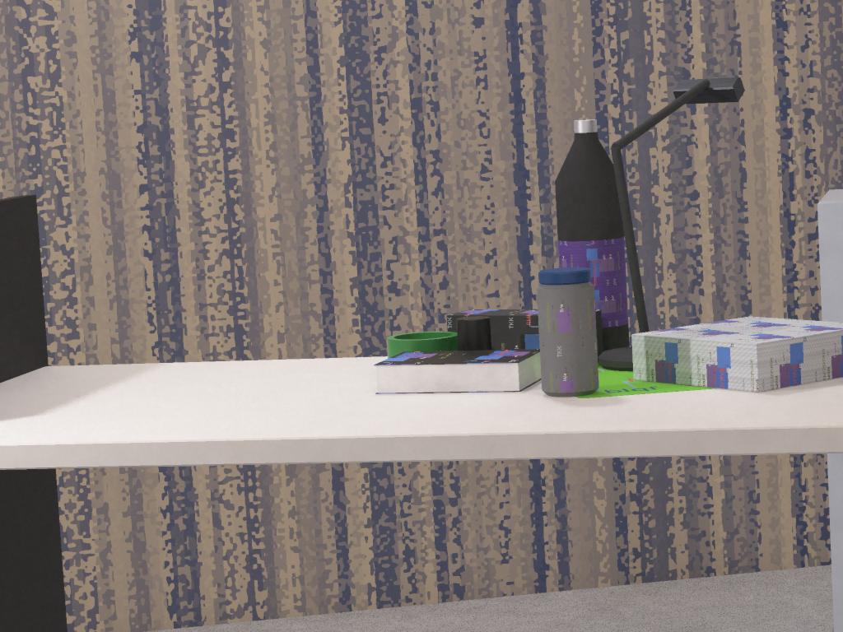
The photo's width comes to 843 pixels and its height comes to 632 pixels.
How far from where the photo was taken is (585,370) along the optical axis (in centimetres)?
289.7

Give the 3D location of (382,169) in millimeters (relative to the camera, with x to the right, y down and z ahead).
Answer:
(-86, -323, 5447)

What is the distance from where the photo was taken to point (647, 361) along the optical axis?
2993 mm

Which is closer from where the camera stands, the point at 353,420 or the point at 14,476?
the point at 353,420

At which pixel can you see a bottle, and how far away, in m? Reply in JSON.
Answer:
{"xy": [593, 229], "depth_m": 3.231}

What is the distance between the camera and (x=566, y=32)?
549.8 centimetres

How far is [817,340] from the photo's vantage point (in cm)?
290.7

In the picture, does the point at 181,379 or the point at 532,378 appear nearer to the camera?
the point at 532,378

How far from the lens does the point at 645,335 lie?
2992mm

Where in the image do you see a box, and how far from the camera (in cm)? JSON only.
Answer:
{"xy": [741, 354], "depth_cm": 286.6}

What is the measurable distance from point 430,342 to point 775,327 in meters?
0.445

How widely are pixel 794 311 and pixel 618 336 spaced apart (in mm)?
2476

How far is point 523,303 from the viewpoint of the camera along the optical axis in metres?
5.536

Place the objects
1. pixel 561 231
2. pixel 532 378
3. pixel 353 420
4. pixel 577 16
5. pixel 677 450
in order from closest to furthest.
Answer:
pixel 677 450 < pixel 353 420 < pixel 532 378 < pixel 561 231 < pixel 577 16

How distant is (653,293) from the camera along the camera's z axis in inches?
220.12

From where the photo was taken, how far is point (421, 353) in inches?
122.48

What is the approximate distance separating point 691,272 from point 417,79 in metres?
0.766

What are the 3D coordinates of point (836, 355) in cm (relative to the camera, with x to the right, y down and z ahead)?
(49.1, 4.6, 292.8)

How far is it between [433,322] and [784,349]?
2.656 m
